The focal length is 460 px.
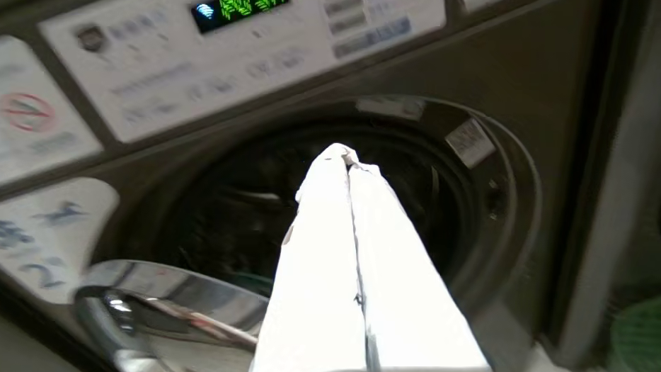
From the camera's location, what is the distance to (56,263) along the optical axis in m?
0.413

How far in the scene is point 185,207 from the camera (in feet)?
1.425

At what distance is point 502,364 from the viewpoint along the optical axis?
905 mm

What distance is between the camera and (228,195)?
1.532ft
